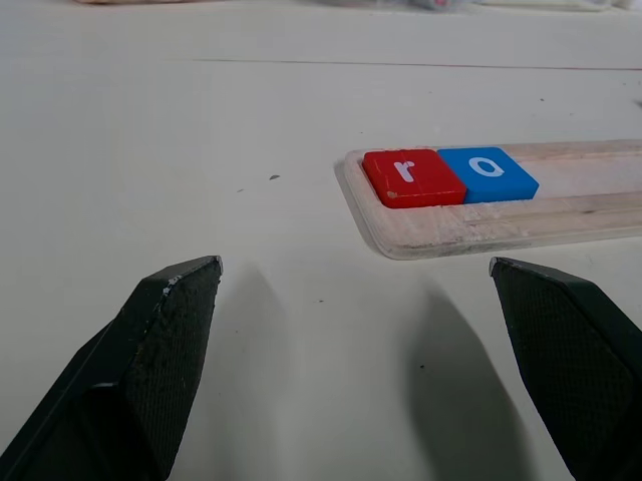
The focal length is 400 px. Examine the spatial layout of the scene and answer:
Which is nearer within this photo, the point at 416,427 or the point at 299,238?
the point at 416,427

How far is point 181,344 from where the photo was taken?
0.07 metres

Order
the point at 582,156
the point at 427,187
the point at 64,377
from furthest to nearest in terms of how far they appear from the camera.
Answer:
the point at 582,156, the point at 427,187, the point at 64,377

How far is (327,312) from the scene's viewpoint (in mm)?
114

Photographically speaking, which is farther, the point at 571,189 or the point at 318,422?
the point at 571,189

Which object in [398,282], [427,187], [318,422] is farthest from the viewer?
[427,187]

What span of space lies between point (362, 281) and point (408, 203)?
4.1cm

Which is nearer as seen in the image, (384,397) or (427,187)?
(384,397)

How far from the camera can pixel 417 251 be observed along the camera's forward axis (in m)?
0.14

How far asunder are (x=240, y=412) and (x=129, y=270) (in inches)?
2.31

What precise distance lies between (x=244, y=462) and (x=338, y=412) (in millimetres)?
23

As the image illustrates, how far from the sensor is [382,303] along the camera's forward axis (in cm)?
11.8

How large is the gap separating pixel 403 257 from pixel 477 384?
0.152 feet

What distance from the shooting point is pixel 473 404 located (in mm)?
96

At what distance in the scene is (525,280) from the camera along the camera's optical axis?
0.284 ft

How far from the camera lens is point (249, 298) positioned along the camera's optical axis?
117mm

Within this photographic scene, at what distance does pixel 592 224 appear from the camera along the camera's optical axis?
153 millimetres

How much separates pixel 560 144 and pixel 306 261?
0.16m

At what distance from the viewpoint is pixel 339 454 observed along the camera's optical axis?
8.6cm

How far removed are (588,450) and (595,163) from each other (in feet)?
0.57

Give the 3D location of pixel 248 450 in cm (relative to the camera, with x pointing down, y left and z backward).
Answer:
(4.5, 1.5, -8.5)

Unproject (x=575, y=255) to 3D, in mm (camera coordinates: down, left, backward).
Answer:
(5, -90, -139)

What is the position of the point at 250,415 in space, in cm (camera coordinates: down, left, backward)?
(4.0, 1.6, -9.1)
